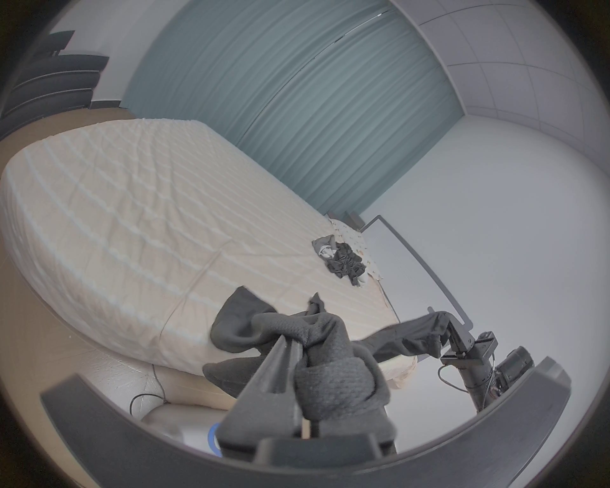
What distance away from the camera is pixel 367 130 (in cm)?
153.2

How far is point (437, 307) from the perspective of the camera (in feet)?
3.04

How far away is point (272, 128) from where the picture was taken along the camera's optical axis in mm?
1441

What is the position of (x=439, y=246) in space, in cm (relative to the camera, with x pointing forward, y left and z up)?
(113.4, -113.3, -1.9)

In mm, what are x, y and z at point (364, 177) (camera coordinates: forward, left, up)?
(1869, -744, 821)

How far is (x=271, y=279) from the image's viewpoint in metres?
0.50

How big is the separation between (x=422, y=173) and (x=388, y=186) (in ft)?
1.55

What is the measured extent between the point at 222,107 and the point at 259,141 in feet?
1.73

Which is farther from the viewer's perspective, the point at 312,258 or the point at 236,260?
the point at 312,258

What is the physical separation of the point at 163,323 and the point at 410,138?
254.1 centimetres

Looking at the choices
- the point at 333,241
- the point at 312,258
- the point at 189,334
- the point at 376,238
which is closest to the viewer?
the point at 189,334

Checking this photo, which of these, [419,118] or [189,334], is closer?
[189,334]

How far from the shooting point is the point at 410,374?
31.58 inches

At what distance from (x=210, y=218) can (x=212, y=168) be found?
0.38 m

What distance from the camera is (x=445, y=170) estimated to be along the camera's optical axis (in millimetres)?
1372

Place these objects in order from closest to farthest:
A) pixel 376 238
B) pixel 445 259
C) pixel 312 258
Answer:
pixel 312 258
pixel 445 259
pixel 376 238

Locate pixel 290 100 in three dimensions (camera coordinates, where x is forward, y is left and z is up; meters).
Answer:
(1.292, 0.133, 1.402)

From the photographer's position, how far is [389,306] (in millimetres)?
1196

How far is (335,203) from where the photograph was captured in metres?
2.05

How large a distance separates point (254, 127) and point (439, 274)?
2.12 m

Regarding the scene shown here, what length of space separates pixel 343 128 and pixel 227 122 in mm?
1214

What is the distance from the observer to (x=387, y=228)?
164.5 centimetres

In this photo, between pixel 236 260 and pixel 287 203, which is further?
pixel 287 203
